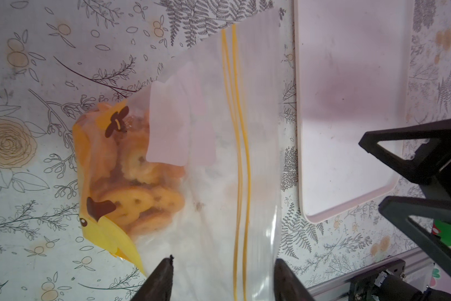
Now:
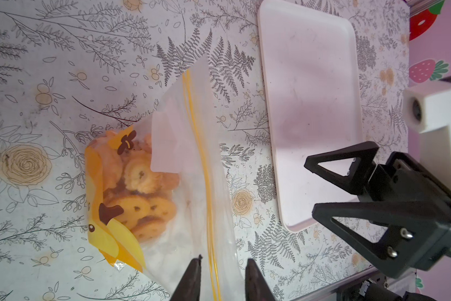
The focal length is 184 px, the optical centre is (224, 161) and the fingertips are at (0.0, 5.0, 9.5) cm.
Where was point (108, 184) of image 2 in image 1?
[99, 173]
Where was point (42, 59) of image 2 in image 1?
[9, 4]
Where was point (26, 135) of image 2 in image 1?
[2, 107]
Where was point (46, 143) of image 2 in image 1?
[27, 117]
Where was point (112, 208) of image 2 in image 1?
[102, 203]
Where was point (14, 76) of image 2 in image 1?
out of view
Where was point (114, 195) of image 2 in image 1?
[109, 185]
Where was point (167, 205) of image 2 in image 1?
[173, 196]
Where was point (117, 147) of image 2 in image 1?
[106, 128]
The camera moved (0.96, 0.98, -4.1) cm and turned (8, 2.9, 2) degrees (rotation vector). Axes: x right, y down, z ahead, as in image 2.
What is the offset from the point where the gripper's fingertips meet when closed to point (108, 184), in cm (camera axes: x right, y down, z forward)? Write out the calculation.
In image 1: (99, 173)
Lens distortion: small
Without the rotation = (99, 173) rotated by (-8, -2.9, -2) degrees = (83, 205)
Parallax in x = 83 - 108 = -25 px
Pixels from centre = 83 - 224 = -141 px
Depth = (focal length * move right - pixels from centre * move ahead) / parallax = (184 * 0.96 - (-141) * (-4.1)) / (-25) = (176.64 - 578.1) / (-25) = -401.46 / (-25) = 16.1 cm
Right of the camera = (x - centre x) * depth / focal length = (108 - 224) * 16.1 / 184 = -10.2 cm
Down from the camera = (y - centre y) * depth / focal length = (184 - 161) * 16.1 / 184 = 2.0 cm
Offset = (right, down, depth) - fingertips = (-10.2, 2.0, 16.1) - (0.0, 5.0, 9.5) = (-10.2, -3.0, 6.6) cm
Between the fingers? no
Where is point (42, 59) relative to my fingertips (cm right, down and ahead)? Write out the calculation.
In image 1: (9, 4)
Lens distortion: small
Without the rotation = (9, 4) rotated by (-8, -2.9, -2) degrees = (4, 43)
Parallax in x = 4 - 42 = -38 px
Pixels from centre = 4 - 224 = -220 px
Depth = (focal length * move right - pixels from centre * move ahead) / parallax = (184 * 0.96 - (-220) * (-4.1)) / (-38) = (176.64 - 902) / (-38) = -725.36 / (-38) = 19.1 cm
Right of the camera: about -19.0 cm
Down from the camera: about -10.0 cm
Offset = (right, down, depth) - fingertips = (-19.0, -10.0, 19.1) - (0.0, 5.0, 9.5) = (-19.0, -15.0, 9.6) cm
Between the fingers? no
